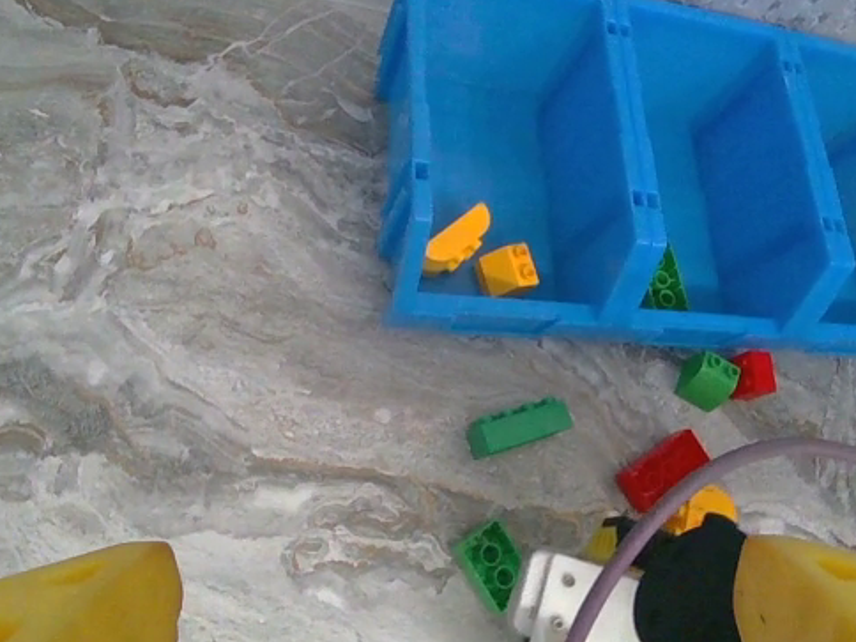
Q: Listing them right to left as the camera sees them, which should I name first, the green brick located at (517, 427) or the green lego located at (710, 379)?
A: the green lego
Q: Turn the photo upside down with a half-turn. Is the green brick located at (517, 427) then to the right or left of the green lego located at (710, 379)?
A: right
